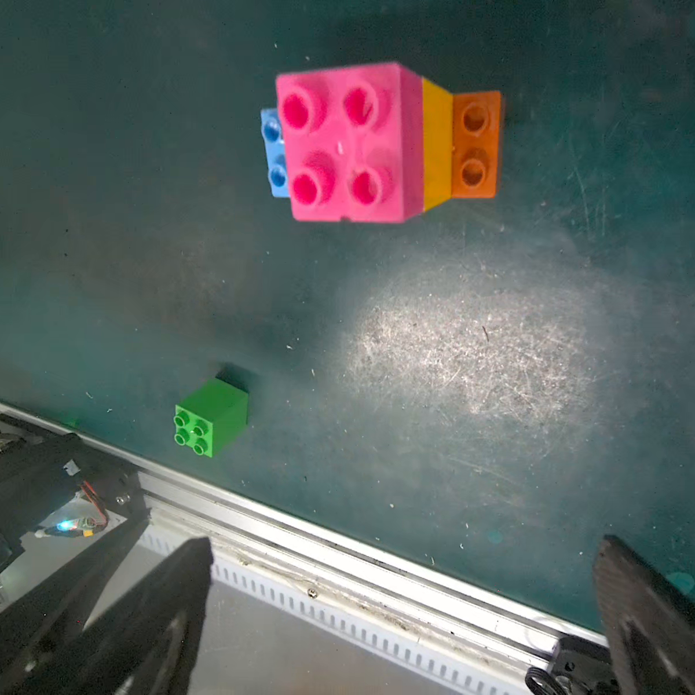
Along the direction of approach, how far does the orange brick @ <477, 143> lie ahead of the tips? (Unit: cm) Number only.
9.0
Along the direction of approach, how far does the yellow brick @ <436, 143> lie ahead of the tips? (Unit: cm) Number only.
6.9
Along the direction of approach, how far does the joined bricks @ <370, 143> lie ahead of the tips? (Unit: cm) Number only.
4.1
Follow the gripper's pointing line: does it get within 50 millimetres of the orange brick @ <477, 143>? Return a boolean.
False
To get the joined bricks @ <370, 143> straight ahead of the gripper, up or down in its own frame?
up
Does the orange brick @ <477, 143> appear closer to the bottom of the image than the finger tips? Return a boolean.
False
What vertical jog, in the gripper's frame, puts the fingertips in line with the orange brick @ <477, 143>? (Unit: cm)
8.5 up
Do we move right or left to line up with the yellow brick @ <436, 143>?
right
